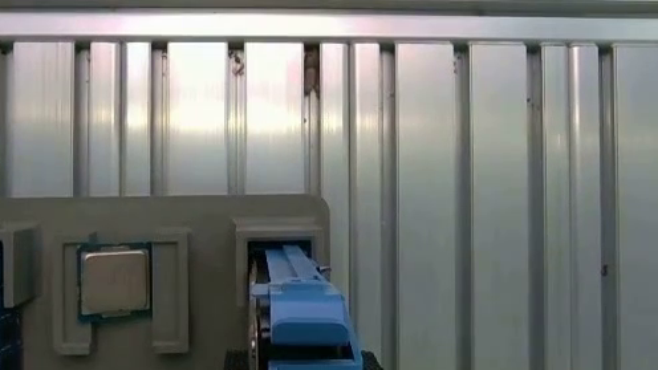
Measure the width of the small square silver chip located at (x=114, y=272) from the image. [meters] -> Something like 0.031 m.
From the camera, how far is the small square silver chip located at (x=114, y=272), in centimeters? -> It's about 25.3 cm away.
